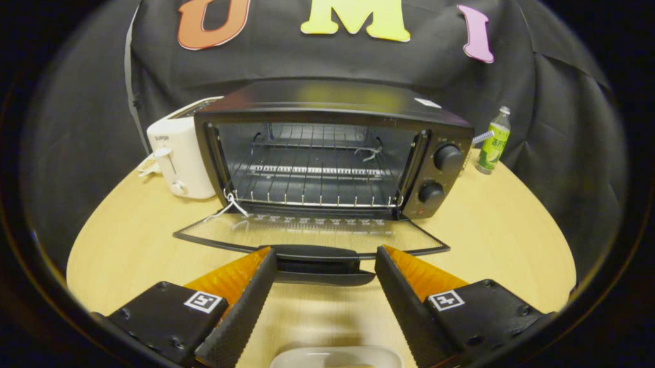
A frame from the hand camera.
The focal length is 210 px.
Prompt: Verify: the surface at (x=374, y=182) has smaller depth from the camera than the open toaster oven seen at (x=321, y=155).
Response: yes

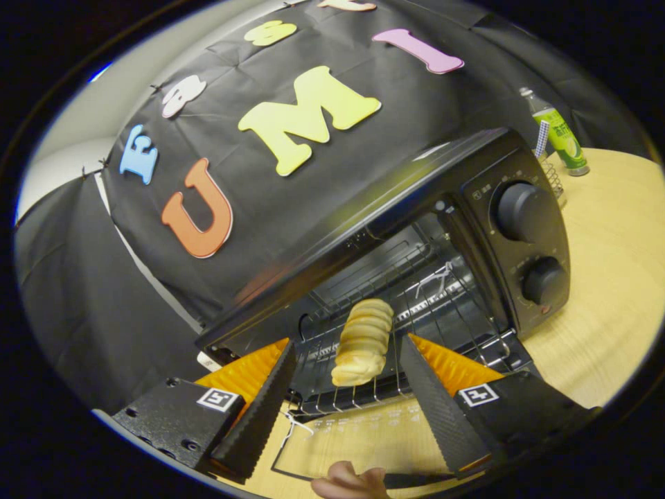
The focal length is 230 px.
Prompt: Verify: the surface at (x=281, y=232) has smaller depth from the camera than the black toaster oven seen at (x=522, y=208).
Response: no

